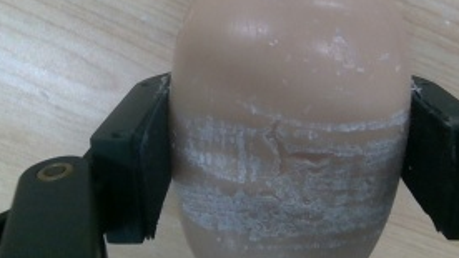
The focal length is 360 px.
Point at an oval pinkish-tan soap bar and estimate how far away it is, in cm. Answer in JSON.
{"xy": [290, 92], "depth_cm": 7.1}
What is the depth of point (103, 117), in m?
0.121
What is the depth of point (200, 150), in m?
0.078
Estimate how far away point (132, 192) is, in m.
0.068
